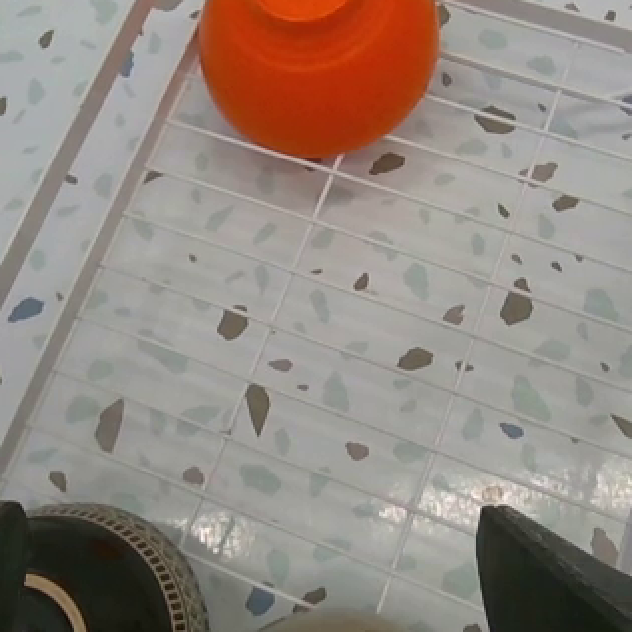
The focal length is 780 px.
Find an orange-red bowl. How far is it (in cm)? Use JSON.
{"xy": [317, 20], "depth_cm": 30.9}
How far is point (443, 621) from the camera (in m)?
0.35
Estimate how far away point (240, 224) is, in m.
0.40
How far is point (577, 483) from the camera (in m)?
0.36
